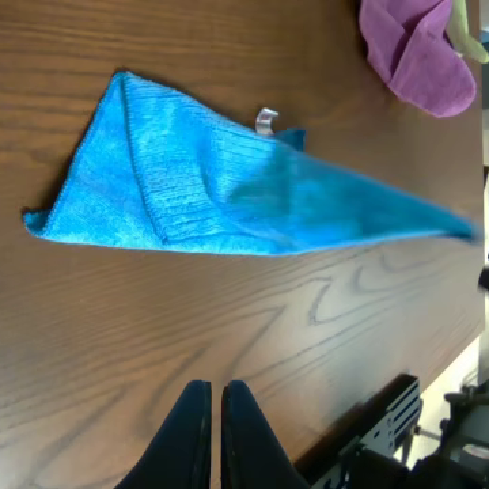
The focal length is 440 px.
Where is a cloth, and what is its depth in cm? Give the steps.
Pixel: (414, 60)
Edge pixels: (373, 68), (449, 45)
Span in pixels = √((449 − 373)² + (68 − 45)²) = 79 px
True span ≈ 10.0 cm
Distance = focal length × true span ÷ span in pixels = 440 × 10.0 ÷ 79 = 55.7 cm
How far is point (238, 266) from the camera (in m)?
0.431
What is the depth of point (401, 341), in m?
0.671
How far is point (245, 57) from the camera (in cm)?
42.0
